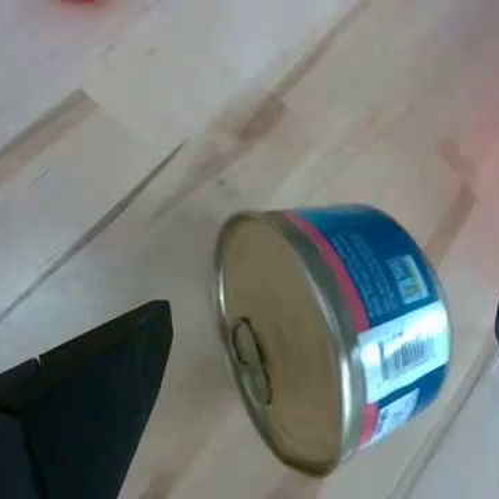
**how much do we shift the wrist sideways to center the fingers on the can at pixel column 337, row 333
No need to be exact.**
2 mm to the left.

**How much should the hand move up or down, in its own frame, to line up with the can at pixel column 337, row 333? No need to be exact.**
4 mm down.

